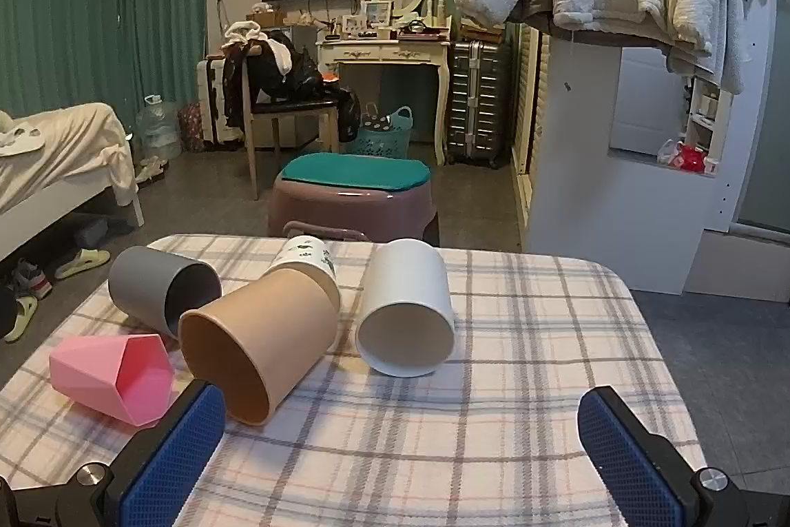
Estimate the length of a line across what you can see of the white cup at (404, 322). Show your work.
True span ≈ 11.5 cm
Edge pixels: (404, 238), (404, 377)
Apparent span = 377 − 238 = 139 px
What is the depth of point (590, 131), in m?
1.099
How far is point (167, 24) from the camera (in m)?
2.718
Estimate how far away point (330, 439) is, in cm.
26.5
